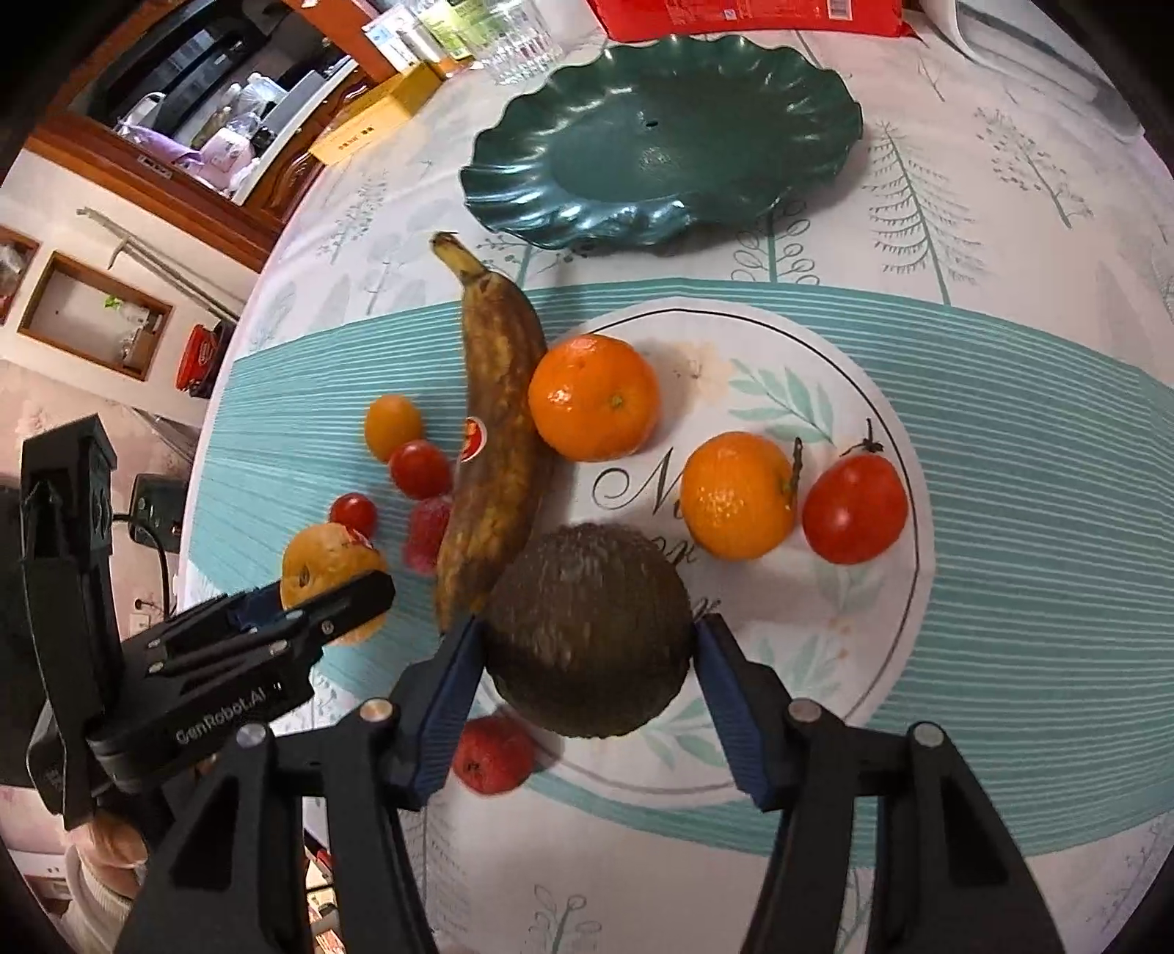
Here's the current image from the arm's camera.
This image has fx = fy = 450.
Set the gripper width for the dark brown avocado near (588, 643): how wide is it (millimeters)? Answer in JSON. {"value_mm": 52}
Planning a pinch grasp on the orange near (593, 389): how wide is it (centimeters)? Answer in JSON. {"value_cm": 4}
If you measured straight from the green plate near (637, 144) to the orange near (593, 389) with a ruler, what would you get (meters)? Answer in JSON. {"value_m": 0.19}
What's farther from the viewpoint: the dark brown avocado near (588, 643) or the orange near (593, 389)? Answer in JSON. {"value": "orange"}
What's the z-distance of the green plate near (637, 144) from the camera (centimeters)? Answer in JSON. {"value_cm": 20}
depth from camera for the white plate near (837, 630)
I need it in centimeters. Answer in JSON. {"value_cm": 13}
